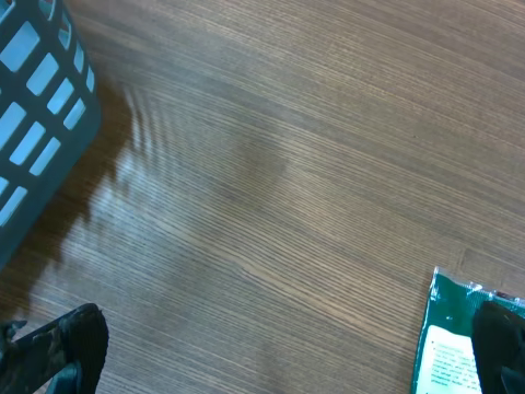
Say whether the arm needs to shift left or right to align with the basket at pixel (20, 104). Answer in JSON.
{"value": "left"}

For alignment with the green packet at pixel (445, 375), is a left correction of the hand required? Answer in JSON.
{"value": false}

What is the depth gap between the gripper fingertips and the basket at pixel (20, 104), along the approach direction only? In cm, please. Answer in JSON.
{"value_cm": 11.7}

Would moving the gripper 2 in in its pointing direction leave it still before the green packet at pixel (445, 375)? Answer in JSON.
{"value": true}

